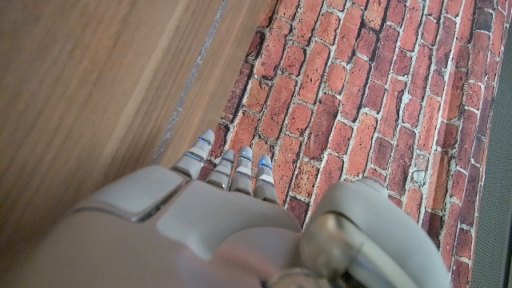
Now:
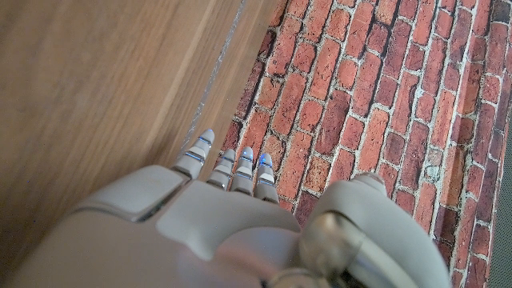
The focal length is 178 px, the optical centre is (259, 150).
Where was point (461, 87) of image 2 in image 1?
[445, 93]
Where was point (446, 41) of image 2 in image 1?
[432, 48]
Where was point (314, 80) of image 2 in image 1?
[303, 83]
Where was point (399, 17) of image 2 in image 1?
[387, 22]
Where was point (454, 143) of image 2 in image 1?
[439, 148]
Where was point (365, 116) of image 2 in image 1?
[353, 121]
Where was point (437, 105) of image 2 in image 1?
[423, 110]
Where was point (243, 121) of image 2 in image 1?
[230, 124]
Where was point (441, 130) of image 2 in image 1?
[427, 136]
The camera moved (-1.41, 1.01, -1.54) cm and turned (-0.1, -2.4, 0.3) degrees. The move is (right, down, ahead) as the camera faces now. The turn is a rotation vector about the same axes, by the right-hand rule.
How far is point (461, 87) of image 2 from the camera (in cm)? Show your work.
Match in image 1: (445, 93)
Lens distortion: small, but non-square pixels can throw off triangulation
Depth ≈ 57.5 cm
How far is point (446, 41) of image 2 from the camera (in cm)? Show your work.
Match in image 1: (432, 48)
Lens distortion: small, but non-square pixels can throw off triangulation
Depth ≈ 58.5 cm
